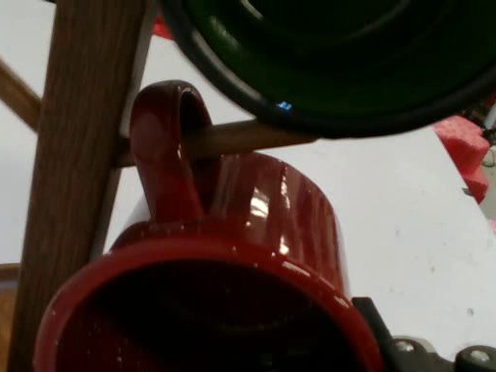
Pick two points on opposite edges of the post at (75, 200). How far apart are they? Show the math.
Actual span ≈ 2.5 cm
Opposite edges: (31, 194), (111, 206)
Span in pixels = √((111 - 31)² + (206 - 194)²) = 81 px
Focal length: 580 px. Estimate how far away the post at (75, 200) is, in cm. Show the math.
Distance = focal length × actual span / span in pixels = 580 × 2.5 / 81 = 17.9 cm
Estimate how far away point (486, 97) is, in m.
0.12
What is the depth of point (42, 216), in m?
0.19
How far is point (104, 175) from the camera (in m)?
0.18
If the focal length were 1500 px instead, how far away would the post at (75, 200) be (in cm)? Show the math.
Distance = focal length × actual span / span in pixels = 1500 × 2.5 / 81 = 46.3 cm
